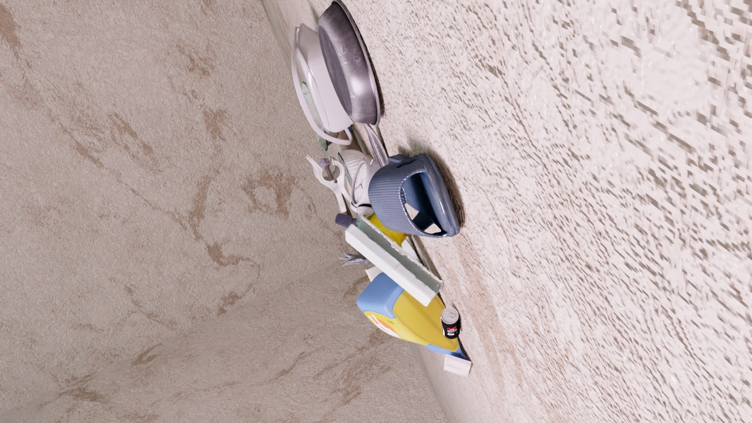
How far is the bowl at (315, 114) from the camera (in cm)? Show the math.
Edge pixels: (300, 82), (333, 135)
True size across the view ≈ 13.8 cm
Size in the image = √((333 − 300)² + (135 − 82)²) = 62 px
Focal length ≈ 540 px
Depth = focal length × true size ÷ size in the image = 540 × 13.8 ÷ 62 = 120.2 cm
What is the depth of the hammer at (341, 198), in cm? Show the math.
Edge pixels: (325, 157), (357, 264)
True size across the view ≈ 28.4 cm
Size in the image = √((357 − 325)² + (264 − 157)²) = 112 px
Depth = focal length × true size ÷ size in the image = 540 × 28.4 ÷ 112 = 136.9 cm
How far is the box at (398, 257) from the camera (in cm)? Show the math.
Edge pixels: (349, 224), (436, 296)
True size across the view ≈ 20.2 cm
Size in the image = √((436 − 349)² + (296 − 224)²) = 113 px
Depth = focal length × true size ÷ size in the image = 540 × 20.2 ÷ 113 = 96.5 cm
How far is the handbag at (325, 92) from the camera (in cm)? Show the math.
Edge pixels: (297, 26), (343, 145)
True size across the view ≈ 24.7 cm
Size in the image = √((343 − 297)² + (145 − 26)²) = 128 px
Depth = focal length × true size ÷ size in the image = 540 × 24.7 ÷ 128 = 104.2 cm
